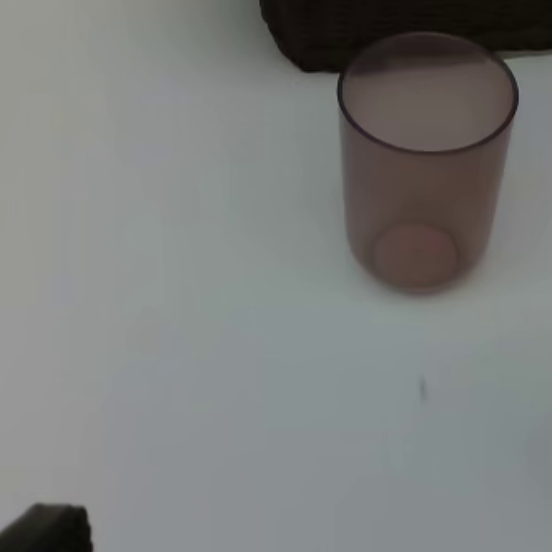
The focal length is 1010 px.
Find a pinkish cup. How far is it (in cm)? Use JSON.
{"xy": [424, 155], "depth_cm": 35.3}
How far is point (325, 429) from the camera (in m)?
0.390
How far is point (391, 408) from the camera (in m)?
0.396
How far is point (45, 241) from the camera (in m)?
0.446
